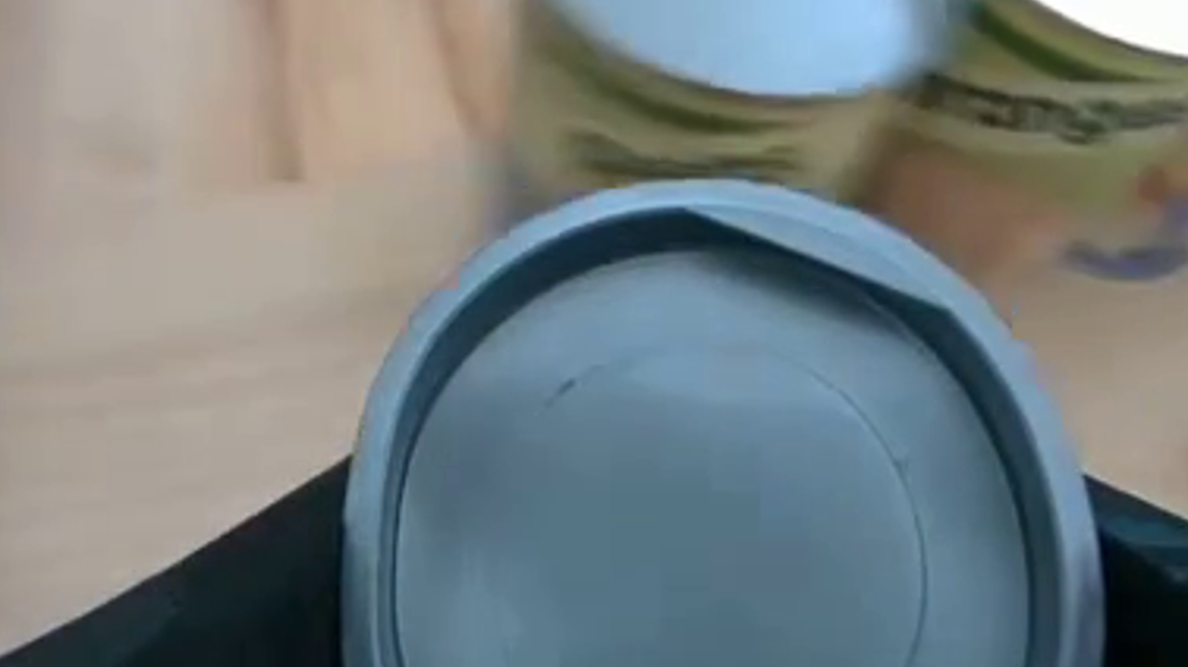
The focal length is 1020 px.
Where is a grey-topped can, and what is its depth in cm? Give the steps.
Position in the image: (724, 558)
Opposite edges: (344, 523), (1095, 523)
Span in pixels = 1095 - 344 = 751 px
Real span ≈ 6.3 cm
Distance from the camera = focal length · real span / span in pixels = 1020 · 6.3 / 751 = 8.6 cm
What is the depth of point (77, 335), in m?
0.207
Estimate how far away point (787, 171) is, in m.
0.156
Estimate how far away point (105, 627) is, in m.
0.066
